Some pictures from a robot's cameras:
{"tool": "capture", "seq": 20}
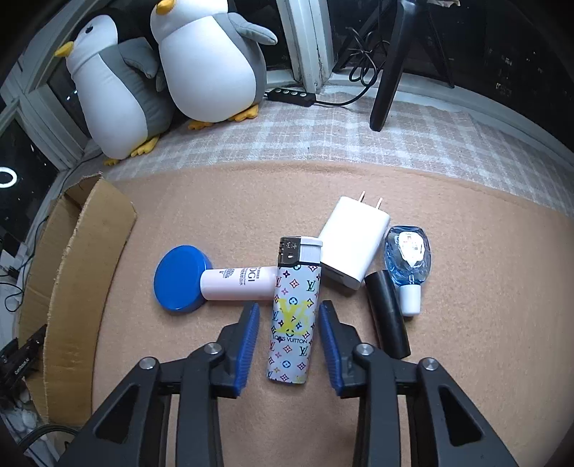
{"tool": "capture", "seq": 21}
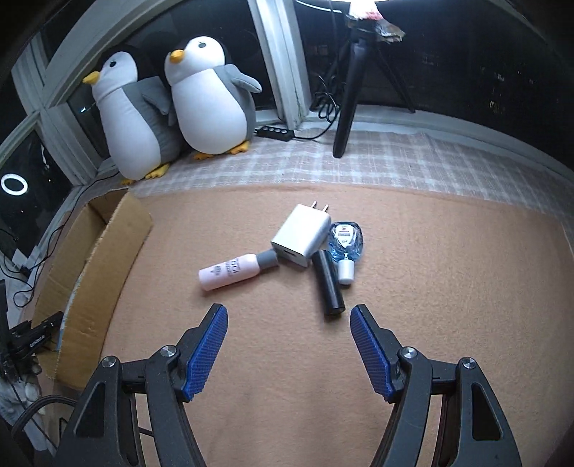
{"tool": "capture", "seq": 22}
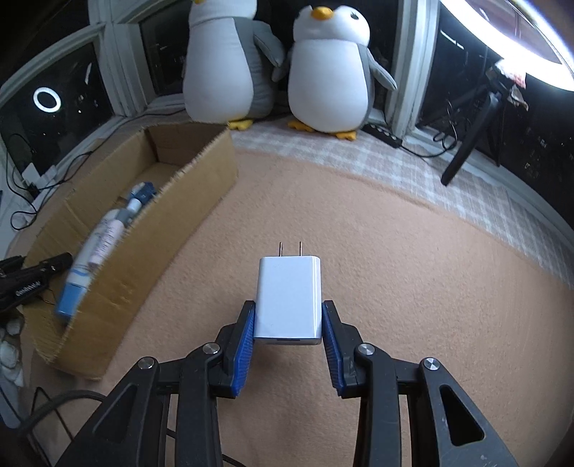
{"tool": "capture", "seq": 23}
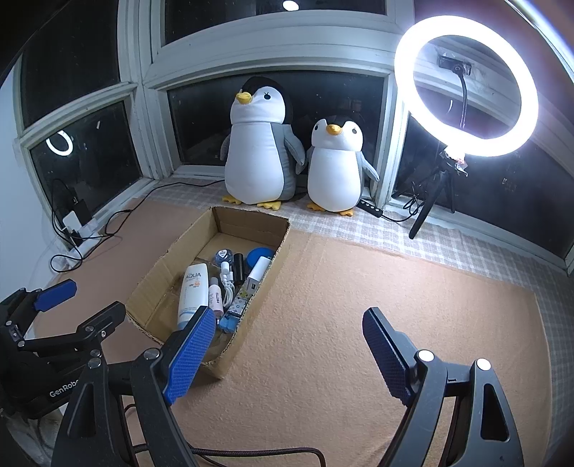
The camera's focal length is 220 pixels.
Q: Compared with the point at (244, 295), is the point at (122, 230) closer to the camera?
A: No
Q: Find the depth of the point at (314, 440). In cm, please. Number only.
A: 19
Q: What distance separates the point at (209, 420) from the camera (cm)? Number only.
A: 20
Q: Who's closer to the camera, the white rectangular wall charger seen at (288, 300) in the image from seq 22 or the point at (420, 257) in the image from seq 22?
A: white rectangular wall charger seen at (288, 300) in the image from seq 22
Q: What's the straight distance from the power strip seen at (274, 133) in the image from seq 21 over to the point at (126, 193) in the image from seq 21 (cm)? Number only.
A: 24
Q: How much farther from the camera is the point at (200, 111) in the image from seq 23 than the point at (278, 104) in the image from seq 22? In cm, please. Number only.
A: 22
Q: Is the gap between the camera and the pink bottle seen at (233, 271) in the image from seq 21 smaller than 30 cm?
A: Yes
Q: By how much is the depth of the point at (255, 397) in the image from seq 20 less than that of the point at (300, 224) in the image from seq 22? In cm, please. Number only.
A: 9
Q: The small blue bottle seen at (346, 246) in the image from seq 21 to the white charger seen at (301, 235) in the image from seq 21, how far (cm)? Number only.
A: 4
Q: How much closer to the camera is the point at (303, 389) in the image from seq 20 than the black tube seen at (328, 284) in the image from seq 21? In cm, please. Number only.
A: 5
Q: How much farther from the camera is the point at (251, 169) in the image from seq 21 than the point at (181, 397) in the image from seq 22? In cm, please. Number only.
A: 25
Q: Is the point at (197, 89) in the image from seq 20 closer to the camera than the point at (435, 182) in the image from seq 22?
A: Yes
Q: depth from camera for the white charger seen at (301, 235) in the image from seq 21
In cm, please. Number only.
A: 19
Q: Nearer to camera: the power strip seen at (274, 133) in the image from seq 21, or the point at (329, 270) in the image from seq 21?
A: point at (329, 270) in the image from seq 21
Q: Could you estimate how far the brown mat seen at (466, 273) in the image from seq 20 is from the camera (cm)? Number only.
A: 12
